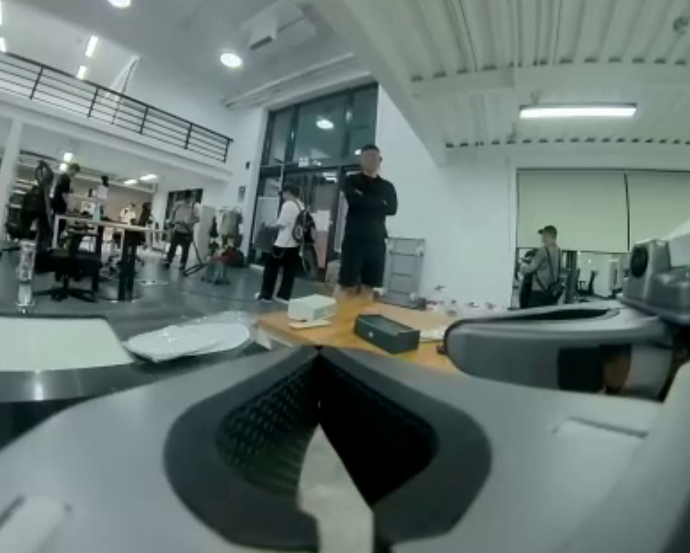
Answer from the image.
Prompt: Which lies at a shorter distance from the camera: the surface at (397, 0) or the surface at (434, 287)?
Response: The surface at (397, 0)

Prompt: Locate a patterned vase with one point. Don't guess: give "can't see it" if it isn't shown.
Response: can't see it

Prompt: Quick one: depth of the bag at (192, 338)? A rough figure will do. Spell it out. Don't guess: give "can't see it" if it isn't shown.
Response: Two feet

